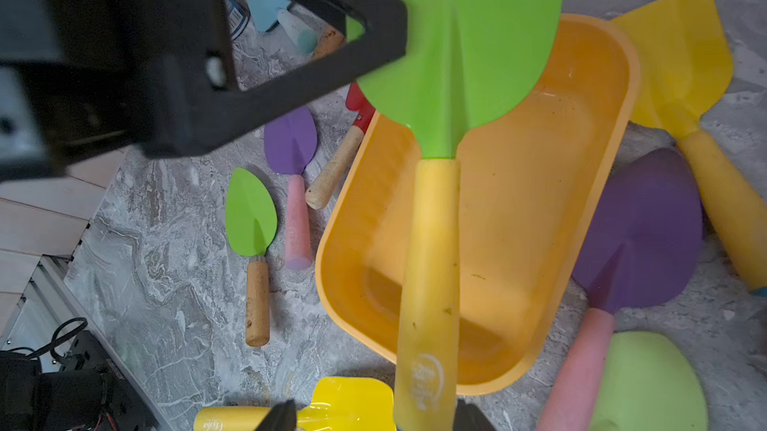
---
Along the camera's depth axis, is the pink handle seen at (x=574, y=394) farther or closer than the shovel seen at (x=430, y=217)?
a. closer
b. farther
b.
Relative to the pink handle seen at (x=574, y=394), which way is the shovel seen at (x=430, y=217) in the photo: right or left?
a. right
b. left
b.
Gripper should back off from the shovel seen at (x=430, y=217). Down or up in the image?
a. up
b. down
b.
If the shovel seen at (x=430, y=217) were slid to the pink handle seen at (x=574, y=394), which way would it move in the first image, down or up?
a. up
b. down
b.
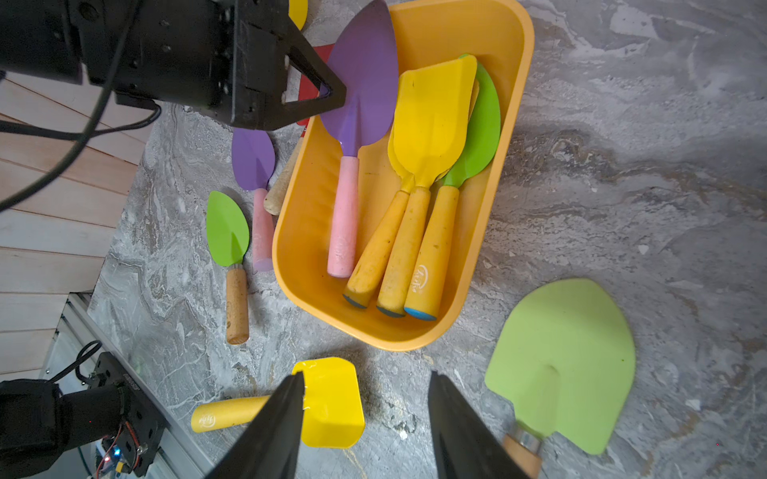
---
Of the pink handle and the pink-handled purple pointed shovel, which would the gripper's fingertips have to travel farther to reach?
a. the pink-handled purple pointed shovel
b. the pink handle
a.
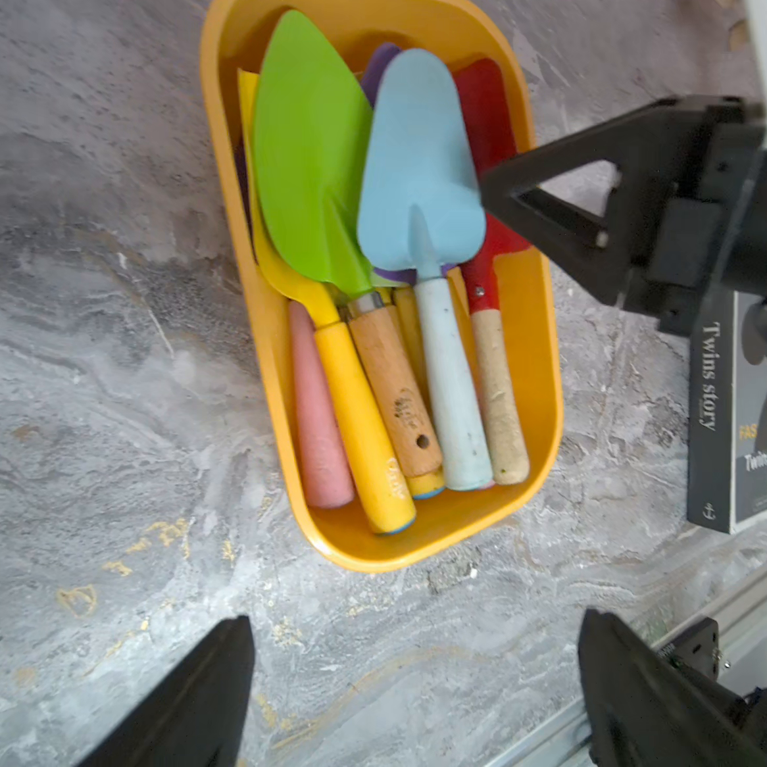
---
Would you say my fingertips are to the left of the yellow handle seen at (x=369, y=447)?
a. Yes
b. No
b.
